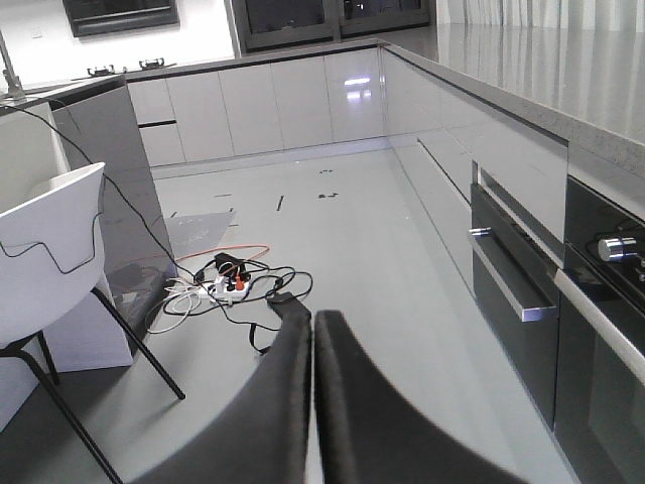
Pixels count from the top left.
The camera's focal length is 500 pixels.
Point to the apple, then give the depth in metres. I don't see an apple.
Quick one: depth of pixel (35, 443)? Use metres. 1.45 metres
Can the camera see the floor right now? yep
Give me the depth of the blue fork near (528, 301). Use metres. No blue fork in view, so I can't say.
